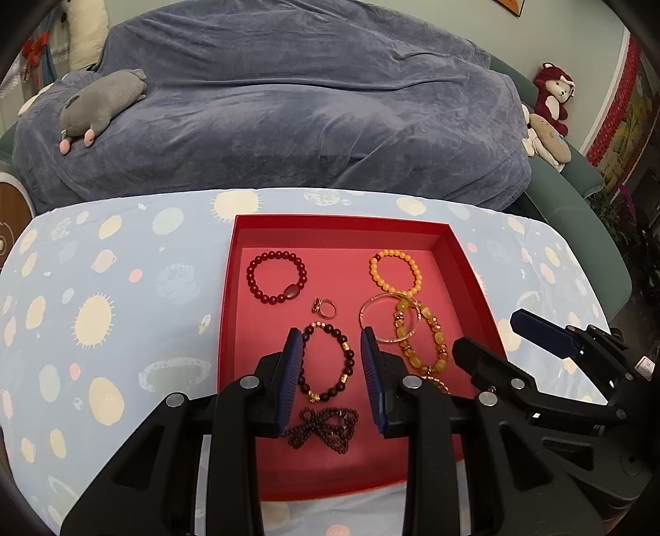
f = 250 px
Find the distance between the spot at pixel <220, 199> and the camera. Measure in centimeters. Use a full sentence.

In camera coordinates, the spot at pixel <220, 199> has a depth of 30.9 cm.

What distance is there between the spot at pixel <374, 275> and the spot at pixel <147, 259>? Measure in centimeters. Use a full sentence.

A straight line from the spot at pixel <374, 275> to the spot at pixel <147, 259> would be 25.9 cm long.

What distance separates the spot at pixel <514, 201> from the camera? Measure in centimeters. Use a full sentence.

The camera sees the spot at pixel <514, 201> at a depth of 94.1 cm.

Of the spot at pixel <386, 148> and the spot at pixel <147, 259>, which lies nearer to the camera? Use a full sentence.

Looking at the spot at pixel <386, 148> and the spot at pixel <147, 259>, what sits nearer the lens is the spot at pixel <147, 259>.

What is the Euclidean distance between the spot at pixel <321, 229> and the spot at pixel <386, 148>? Measure in centimeters. Use a full sentence.

A straight line from the spot at pixel <321, 229> to the spot at pixel <386, 148> would be 58.3 cm long.

Distance of the spot at pixel <481, 108> from the lens? Measure in centimeters. Use a full sentence.

The camera depth at the spot at pixel <481, 108> is 84.2 cm.

How far back from the lens is the spot at pixel <374, 275>? Measure in centimeters. Use a full sentence.

The spot at pixel <374, 275> appears at a camera distance of 26.9 cm.

In this photo, does the spot at pixel <321, 229> lie less than 10 cm from the point the shot was taken from?

Nope.

